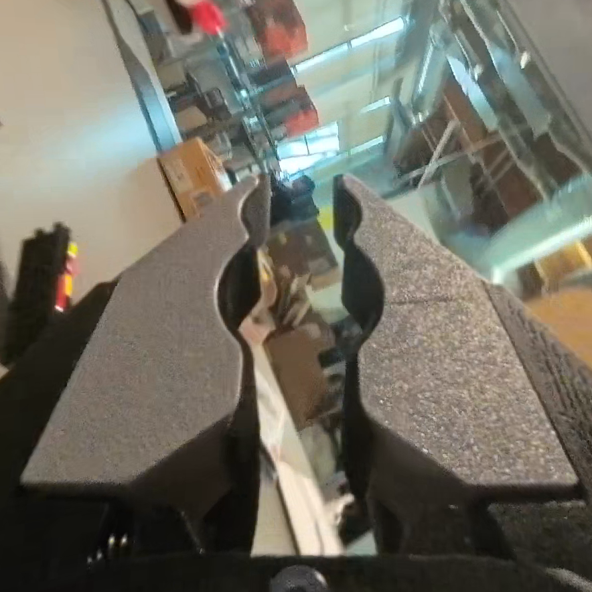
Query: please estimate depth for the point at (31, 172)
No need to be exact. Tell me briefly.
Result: The point at (31, 172) sits 24 cm from the camera.
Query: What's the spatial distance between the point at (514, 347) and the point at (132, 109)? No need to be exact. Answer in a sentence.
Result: The segment joining the point at (514, 347) and the point at (132, 109) has a length of 49 cm.
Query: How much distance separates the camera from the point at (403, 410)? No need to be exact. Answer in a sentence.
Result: In camera coordinates, the point at (403, 410) has a depth of 7 cm.
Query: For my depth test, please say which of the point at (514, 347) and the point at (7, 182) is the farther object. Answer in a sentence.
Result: Between the point at (514, 347) and the point at (7, 182), the one lying at greater depth is the point at (7, 182).
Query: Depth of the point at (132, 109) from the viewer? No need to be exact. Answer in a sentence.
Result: Relative to the camera, the point at (132, 109) sits at a depth of 49 cm.
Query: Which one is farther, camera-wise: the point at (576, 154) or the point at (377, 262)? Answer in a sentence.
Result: Between the point at (377, 262) and the point at (576, 154), the one that lies farther from the camera is the point at (576, 154).
